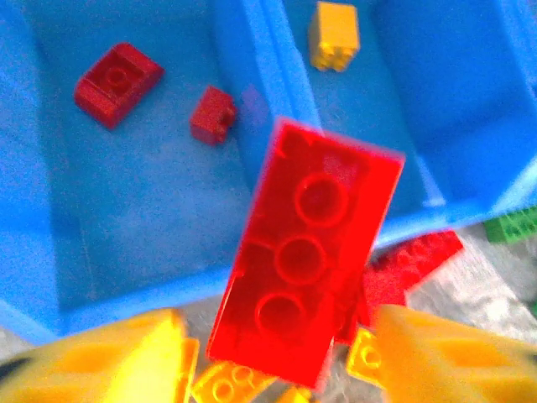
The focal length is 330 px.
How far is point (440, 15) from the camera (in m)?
0.235
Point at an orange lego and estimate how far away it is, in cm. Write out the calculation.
Pixel: (226, 382)
Edges: (195, 382), (273, 382)
Span in pixels = 273 − 195 = 78 px
True span ≈ 5.1 cm
Distance from the camera = focal length × true span / span in pixels = 330 × 5.1 / 78 = 21.6 cm
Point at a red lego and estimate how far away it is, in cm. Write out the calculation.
Pixel: (116, 83)
Edges: (88, 113), (142, 54)
Span in pixels = √((142 − 88)² + (113 − 54)²) = 80 px
True span ≈ 5.9 cm
Distance from the camera = focal length × true span / span in pixels = 330 × 5.9 / 80 = 24.3 cm
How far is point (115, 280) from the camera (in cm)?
23.2
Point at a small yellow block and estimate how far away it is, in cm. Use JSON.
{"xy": [332, 31], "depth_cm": 26.3}
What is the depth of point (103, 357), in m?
0.066
